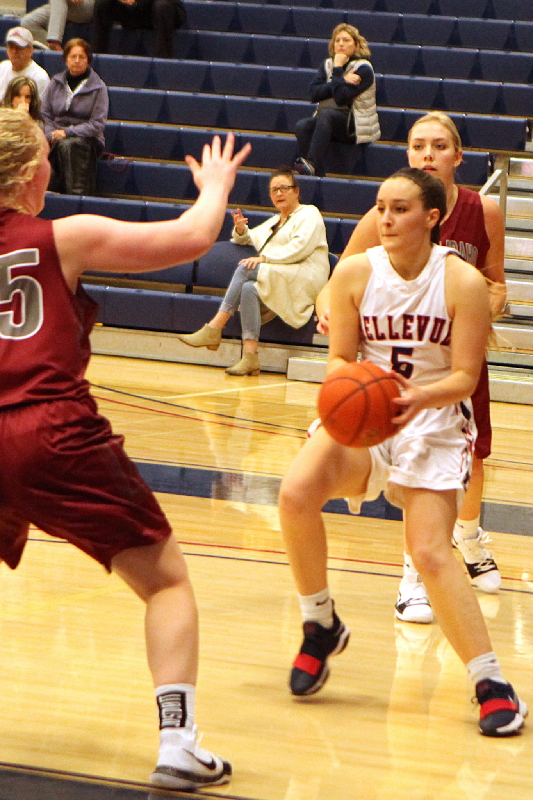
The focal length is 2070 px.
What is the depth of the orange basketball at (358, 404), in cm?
452.3
